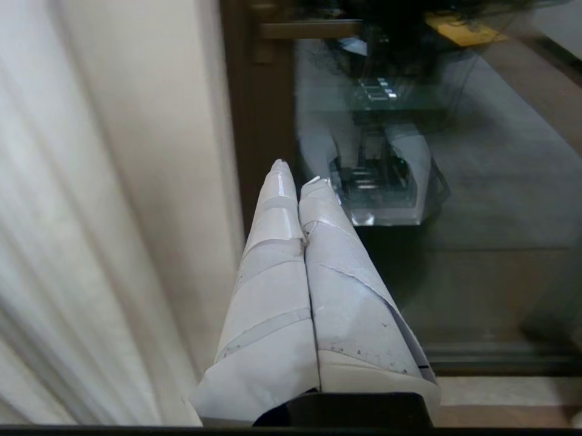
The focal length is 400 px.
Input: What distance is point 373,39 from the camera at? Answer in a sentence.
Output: The depth of point 373,39 is 55.4 cm.
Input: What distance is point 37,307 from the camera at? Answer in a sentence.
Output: The depth of point 37,307 is 57.1 cm.
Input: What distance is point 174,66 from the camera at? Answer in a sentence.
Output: The depth of point 174,66 is 44.9 cm.
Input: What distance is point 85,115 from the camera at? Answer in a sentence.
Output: The depth of point 85,115 is 43.6 cm.
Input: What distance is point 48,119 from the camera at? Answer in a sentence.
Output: The depth of point 48,119 is 41.3 cm.
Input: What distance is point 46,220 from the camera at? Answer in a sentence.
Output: The depth of point 46,220 is 48.3 cm.
